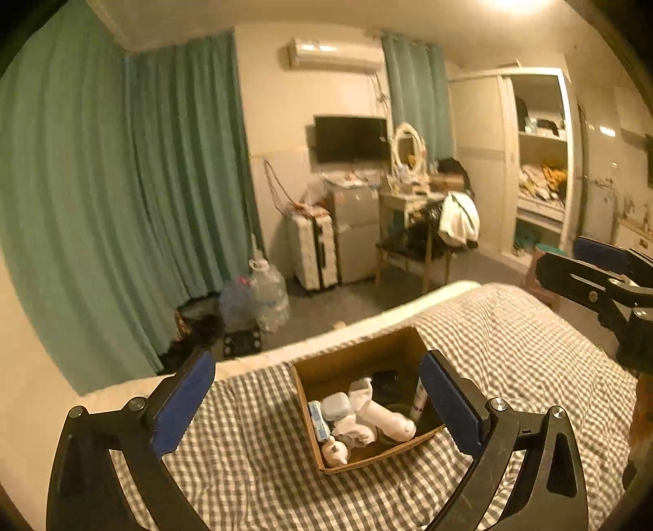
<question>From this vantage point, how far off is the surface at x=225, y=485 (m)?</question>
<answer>0.287 metres</answer>
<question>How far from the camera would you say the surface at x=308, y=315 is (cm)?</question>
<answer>184.1 centimetres</answer>
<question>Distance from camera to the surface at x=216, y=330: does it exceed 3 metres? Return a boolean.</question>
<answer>false</answer>
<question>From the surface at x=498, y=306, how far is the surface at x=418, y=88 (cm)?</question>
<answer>250.7 centimetres</answer>
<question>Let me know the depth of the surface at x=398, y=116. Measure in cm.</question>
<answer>202.8 centimetres</answer>
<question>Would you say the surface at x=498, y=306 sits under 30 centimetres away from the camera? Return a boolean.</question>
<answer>false</answer>
